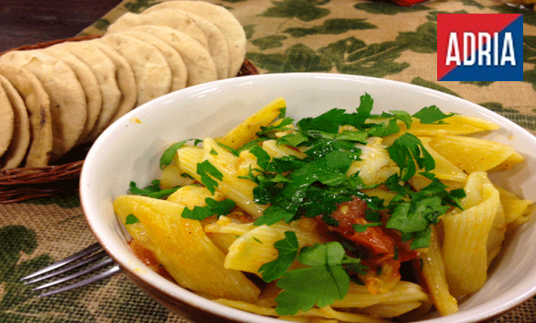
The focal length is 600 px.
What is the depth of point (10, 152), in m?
0.32
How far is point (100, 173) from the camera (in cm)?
22.2
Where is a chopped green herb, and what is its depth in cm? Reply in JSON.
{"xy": [322, 276], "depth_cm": 18.8}
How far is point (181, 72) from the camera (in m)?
0.36
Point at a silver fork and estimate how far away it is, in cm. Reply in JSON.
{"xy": [72, 265], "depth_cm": 26.8}
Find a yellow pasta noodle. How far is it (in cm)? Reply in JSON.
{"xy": [185, 248], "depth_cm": 20.0}
